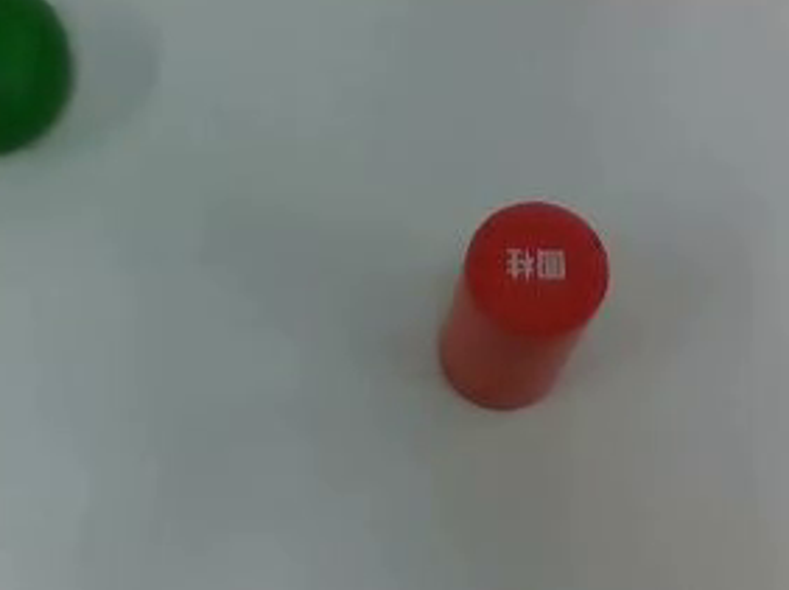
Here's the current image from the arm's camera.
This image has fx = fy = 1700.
I need the width of the small red cylinder at (530, 295). 0.026 m
